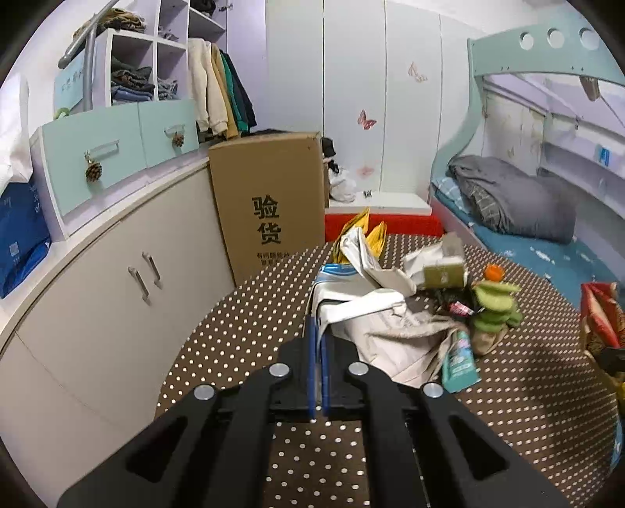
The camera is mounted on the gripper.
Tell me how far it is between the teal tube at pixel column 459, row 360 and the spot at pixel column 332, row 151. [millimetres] Roughly 1399 mm.
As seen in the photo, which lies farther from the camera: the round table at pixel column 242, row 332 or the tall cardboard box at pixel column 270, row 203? My answer is the tall cardboard box.
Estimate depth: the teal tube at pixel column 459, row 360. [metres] 0.168 m, roughly.
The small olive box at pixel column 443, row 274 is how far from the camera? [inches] Around 9.5 in.
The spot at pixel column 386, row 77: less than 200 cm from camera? yes
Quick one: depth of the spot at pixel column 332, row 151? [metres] Approximately 1.351 m.
